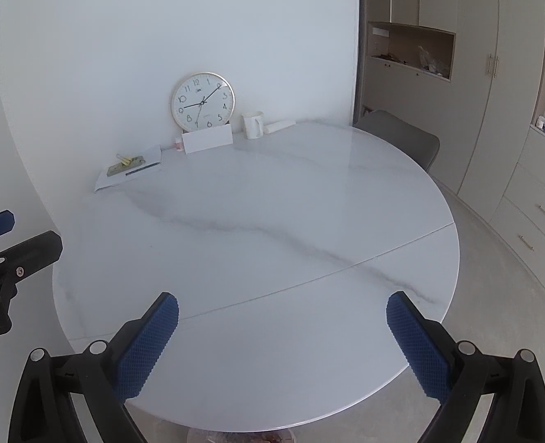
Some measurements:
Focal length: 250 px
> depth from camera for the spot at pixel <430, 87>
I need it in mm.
It's roughly 1661 millimeters from the lens.
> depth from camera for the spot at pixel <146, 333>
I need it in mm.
It's roughly 80 millimeters from the lens.
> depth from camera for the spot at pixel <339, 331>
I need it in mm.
It's roughly 391 millimeters from the lens.
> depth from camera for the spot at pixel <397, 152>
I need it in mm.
It's roughly 866 millimeters from the lens.
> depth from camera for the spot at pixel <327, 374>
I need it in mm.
It's roughly 335 millimeters from the lens.
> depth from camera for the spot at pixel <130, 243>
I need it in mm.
It's roughly 572 millimeters from the lens.
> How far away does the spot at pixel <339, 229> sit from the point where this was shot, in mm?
It's about 574 millimeters away.
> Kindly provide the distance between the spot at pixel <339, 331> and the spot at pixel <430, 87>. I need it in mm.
Straight line: 2247 millimeters.
